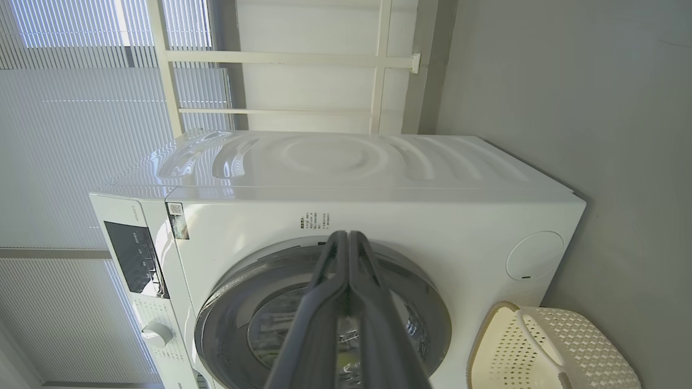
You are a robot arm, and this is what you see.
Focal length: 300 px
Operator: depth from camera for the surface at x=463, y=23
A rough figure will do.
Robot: Depth: 92 centimeters.
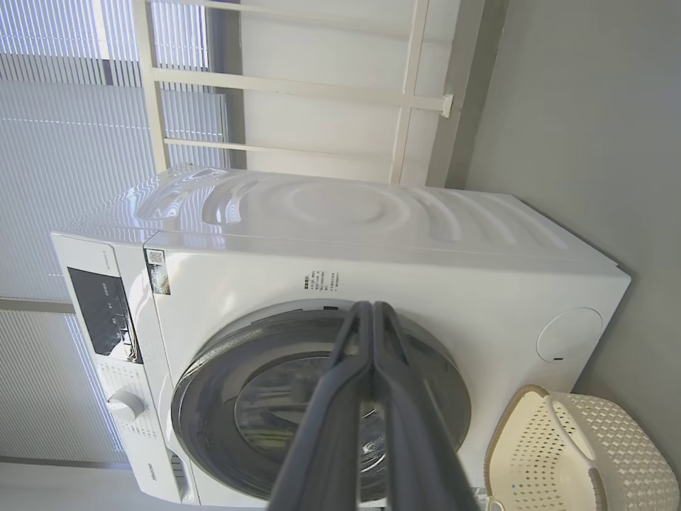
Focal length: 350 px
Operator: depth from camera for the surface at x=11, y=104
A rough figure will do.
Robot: Depth: 107 centimeters.
